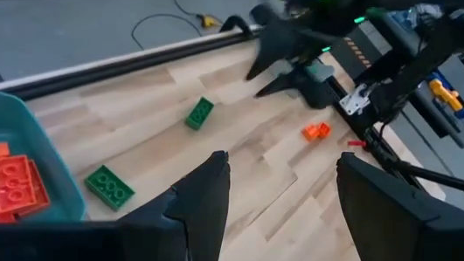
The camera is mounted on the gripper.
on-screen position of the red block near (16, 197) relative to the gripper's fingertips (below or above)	below
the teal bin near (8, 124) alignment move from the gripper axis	left: 345 mm / down: 85 mm
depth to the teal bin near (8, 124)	373 mm
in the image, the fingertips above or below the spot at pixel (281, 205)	above
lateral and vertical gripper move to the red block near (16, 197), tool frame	left: 295 mm / down: 149 mm
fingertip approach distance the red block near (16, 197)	178 mm
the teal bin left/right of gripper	left
